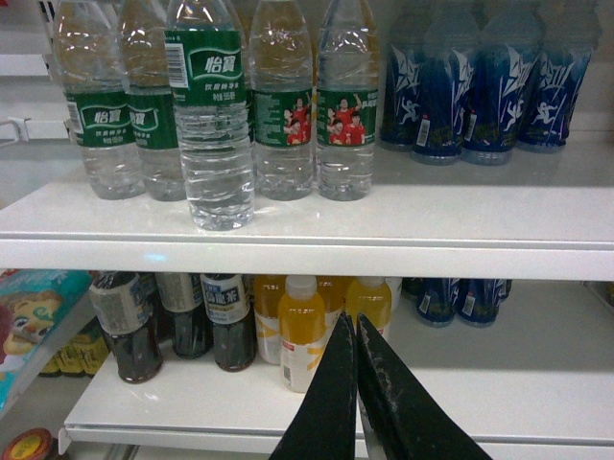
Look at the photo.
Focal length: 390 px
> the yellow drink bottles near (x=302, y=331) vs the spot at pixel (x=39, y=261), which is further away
the yellow drink bottles near (x=302, y=331)
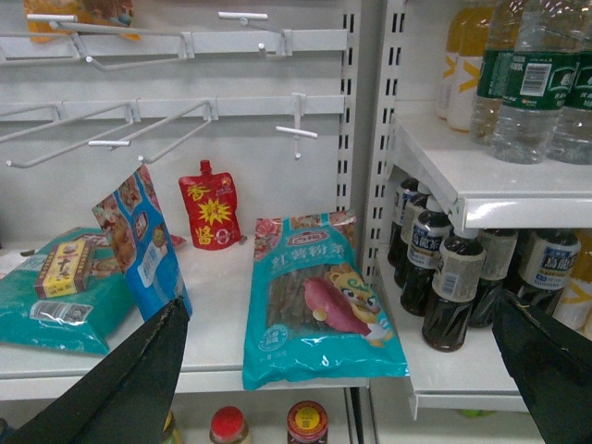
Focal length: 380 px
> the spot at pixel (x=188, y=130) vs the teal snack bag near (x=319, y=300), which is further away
the spot at pixel (x=188, y=130)
